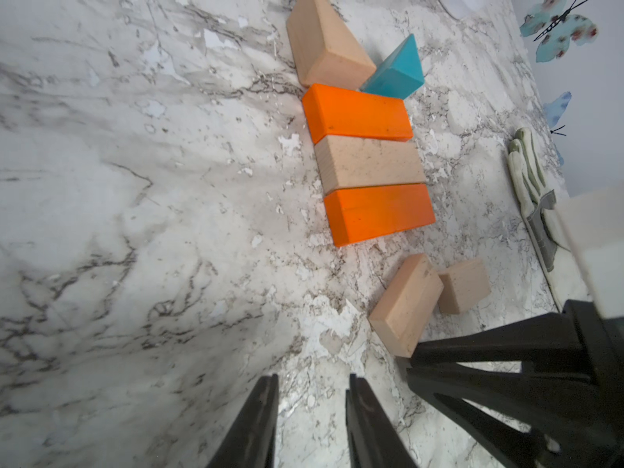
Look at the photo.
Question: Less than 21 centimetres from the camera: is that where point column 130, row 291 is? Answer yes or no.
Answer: yes

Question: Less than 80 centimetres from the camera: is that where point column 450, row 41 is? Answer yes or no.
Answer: yes

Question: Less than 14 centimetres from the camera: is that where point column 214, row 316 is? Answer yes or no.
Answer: yes

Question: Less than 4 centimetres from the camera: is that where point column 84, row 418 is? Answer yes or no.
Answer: no

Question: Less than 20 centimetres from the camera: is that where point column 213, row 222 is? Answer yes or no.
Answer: yes

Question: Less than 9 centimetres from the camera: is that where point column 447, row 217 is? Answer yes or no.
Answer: no

